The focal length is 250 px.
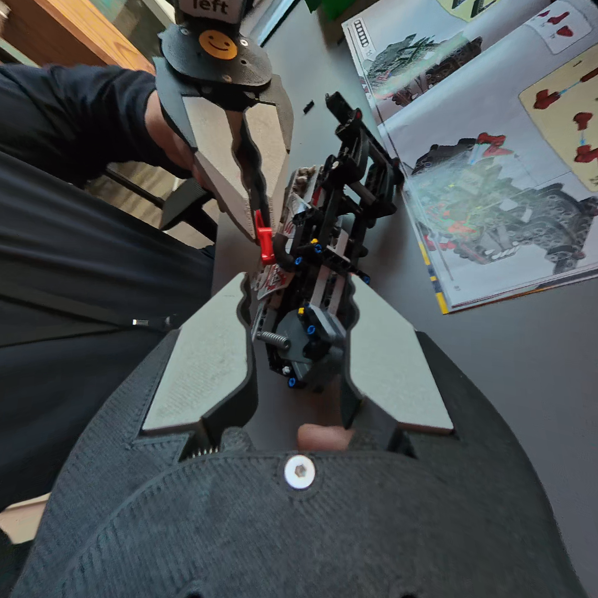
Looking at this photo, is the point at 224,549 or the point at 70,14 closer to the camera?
the point at 224,549

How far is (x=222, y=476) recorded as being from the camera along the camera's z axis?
4.9 centimetres

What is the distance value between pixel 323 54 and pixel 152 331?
1.434 feet

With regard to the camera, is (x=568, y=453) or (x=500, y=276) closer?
(x=568, y=453)

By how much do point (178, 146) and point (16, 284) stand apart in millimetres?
203

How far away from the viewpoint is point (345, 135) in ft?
0.533

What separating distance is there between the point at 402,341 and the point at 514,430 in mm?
95

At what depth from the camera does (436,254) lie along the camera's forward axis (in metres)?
0.174

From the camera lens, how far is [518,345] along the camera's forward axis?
0.442ft

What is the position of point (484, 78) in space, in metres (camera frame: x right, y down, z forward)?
(0.130, -0.155, 0.177)

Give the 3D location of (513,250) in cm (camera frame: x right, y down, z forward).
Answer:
(12.8, -2.9, 14.9)

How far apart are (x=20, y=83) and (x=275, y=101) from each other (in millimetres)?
332

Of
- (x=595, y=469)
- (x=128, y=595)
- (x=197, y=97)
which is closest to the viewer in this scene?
(x=128, y=595)

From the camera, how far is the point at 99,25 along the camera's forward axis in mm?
727

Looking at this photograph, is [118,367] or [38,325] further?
[118,367]

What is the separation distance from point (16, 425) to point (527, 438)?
364mm

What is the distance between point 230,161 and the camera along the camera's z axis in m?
0.162

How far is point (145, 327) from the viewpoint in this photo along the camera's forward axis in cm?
30.9

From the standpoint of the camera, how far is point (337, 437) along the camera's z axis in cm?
14.2

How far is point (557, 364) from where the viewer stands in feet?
0.407

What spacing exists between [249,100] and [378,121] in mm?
126

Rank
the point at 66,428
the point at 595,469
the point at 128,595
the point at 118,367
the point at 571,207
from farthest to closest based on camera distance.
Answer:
the point at 118,367 → the point at 66,428 → the point at 571,207 → the point at 595,469 → the point at 128,595

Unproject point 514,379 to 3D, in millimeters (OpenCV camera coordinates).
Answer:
(112, 42, 131)
